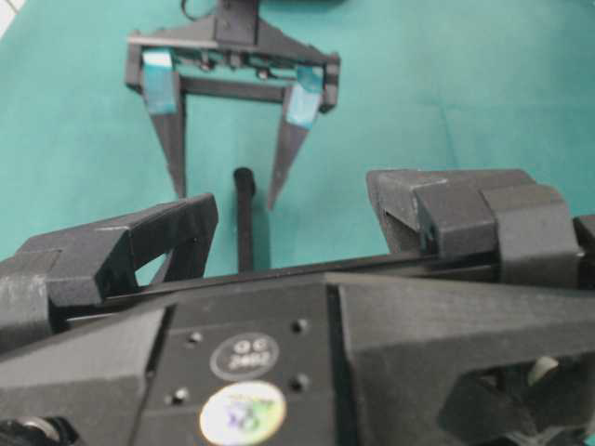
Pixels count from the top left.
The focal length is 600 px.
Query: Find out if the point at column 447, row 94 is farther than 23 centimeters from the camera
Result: yes
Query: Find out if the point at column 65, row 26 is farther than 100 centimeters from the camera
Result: no
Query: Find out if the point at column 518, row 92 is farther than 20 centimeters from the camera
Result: yes
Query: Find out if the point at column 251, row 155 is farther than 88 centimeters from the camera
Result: no
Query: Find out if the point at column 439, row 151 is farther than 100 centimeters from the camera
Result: no
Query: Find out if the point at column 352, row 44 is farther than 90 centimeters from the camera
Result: no
